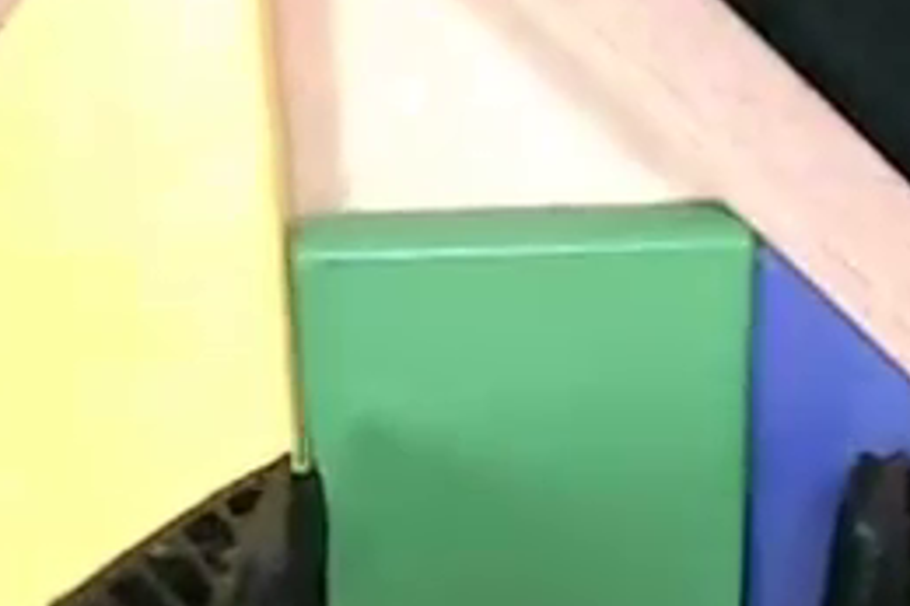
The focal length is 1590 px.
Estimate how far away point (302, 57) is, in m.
0.126
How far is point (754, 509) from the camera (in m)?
0.136
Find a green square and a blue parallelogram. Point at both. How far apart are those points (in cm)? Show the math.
Green square: at (526, 411), depth ≈ 13.0 cm
Blue parallelogram: at (792, 404), depth ≈ 13.3 cm
Difference across the image ≈ 2.2 cm
Depth difference = 13.3 − 13.0 = 0.3 cm
Straight-line distance = √(difference across the image² + depth difference²) = √(2.2² + 0.3²) = 2.2 cm
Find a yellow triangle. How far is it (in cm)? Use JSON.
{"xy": [8, 331], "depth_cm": 12.9}
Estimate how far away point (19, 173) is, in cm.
12.5
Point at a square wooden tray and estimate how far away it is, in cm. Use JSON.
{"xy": [740, 106], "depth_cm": 12.4}
